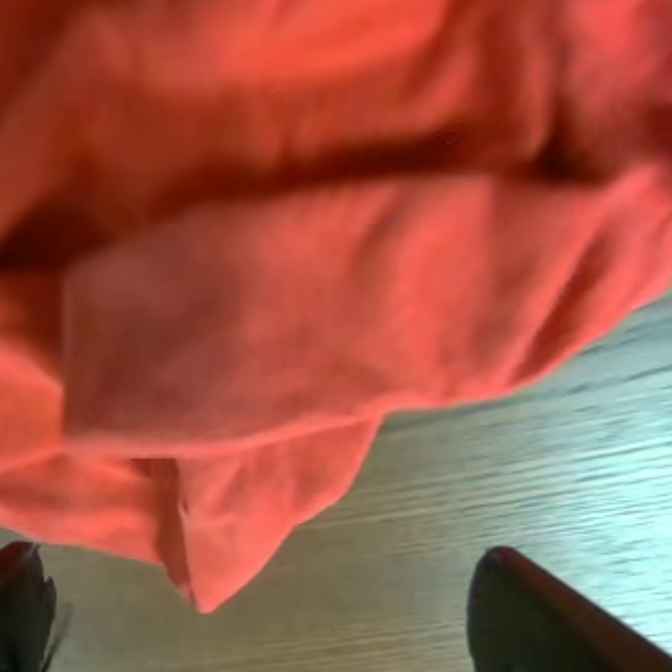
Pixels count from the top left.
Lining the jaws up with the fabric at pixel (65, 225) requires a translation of 5.2 cm left and 2.1 cm up.
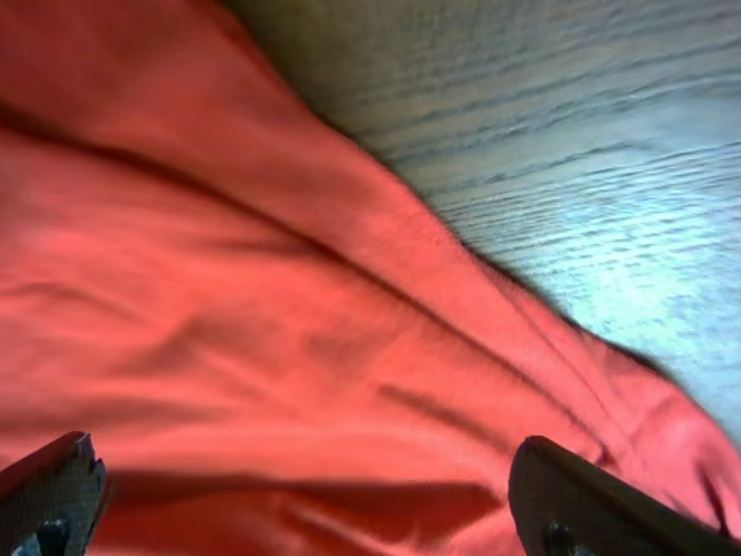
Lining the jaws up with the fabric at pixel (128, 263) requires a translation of 5.1 cm left and 1.4 cm up.
